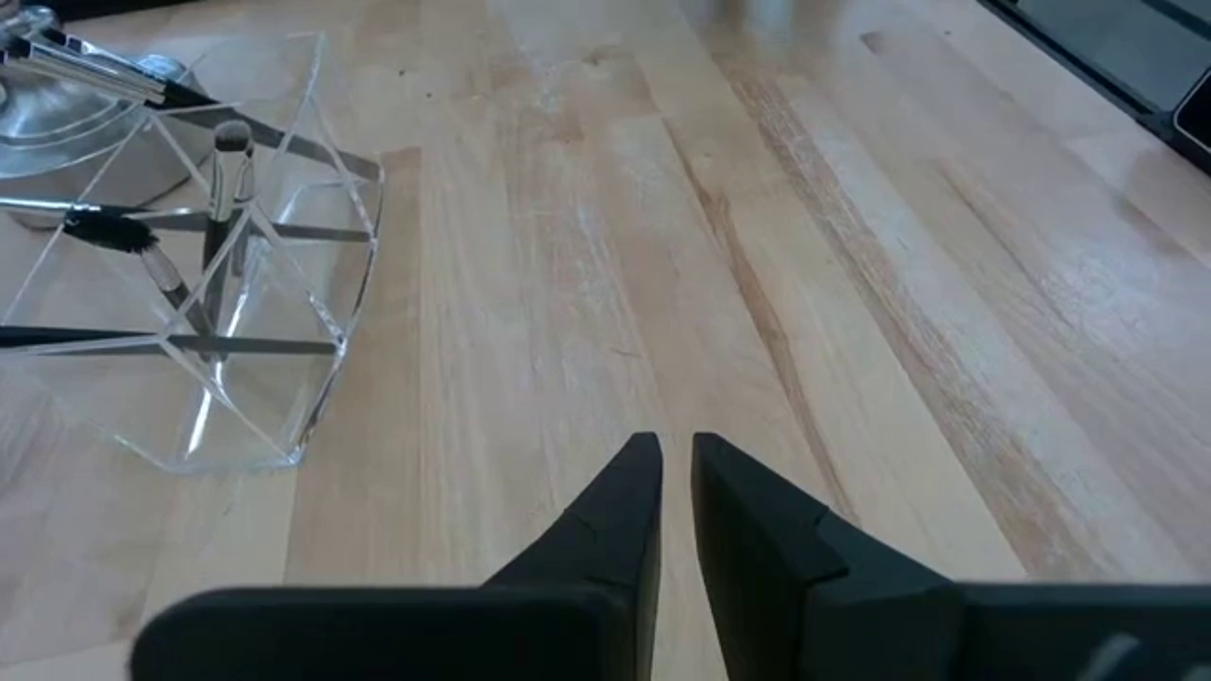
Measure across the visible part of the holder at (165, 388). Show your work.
Physical size ≈ 18.9 cm
Opposite edges: (77, 411), (367, 154)
Size in pixels = √((367 - 77)² + (411 - 154)²) = 387 px
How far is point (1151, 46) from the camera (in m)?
0.357
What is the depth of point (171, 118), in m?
0.246
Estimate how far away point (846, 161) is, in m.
0.316
